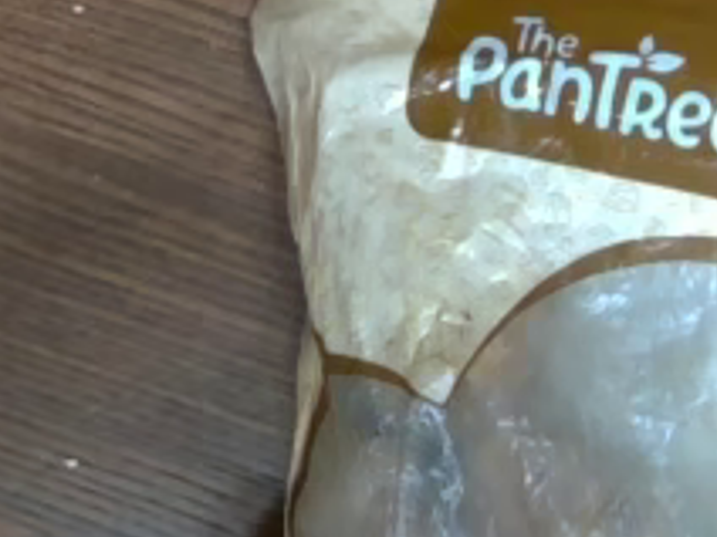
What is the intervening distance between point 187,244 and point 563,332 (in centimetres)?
9.3

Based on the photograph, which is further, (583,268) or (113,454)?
(113,454)

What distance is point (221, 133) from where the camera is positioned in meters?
0.248

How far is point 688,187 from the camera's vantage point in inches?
7.80

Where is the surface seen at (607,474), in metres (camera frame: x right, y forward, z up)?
(0.043, 0.196, -0.035)

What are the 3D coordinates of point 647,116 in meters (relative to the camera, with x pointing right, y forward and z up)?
(0.052, 0.198, 0.028)

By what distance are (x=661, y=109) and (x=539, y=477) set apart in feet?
0.226

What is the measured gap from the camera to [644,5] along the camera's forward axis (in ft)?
0.654

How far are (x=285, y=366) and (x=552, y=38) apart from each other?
99 millimetres

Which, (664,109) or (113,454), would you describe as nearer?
(664,109)

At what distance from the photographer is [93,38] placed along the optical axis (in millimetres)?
245

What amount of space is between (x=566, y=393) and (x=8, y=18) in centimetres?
14.9

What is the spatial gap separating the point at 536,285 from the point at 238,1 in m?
0.095

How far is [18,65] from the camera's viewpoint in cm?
24.7

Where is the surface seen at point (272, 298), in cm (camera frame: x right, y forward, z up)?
(-2.0, 25.3, -0.7)

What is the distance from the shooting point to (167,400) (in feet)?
0.844

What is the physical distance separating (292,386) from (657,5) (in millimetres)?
117

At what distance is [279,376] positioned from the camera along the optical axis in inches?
10.06

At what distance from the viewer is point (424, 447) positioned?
203 millimetres

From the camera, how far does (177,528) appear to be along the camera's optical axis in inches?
10.30

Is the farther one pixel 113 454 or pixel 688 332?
pixel 113 454
